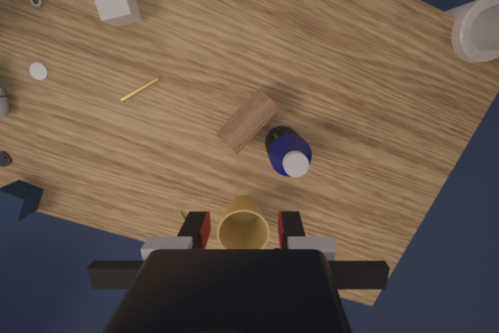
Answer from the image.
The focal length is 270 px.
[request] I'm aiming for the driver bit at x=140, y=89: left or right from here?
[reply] Looks like left.
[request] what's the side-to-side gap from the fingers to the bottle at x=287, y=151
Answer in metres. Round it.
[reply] 0.04 m to the right, roughly.
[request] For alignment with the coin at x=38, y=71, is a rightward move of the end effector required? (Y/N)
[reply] N
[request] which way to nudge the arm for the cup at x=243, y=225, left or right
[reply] Pretty sure it's left.
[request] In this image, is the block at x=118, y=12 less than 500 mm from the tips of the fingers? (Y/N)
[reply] Y
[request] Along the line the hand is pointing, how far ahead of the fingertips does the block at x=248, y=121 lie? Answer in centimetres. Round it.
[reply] 24 cm from the fingertips.
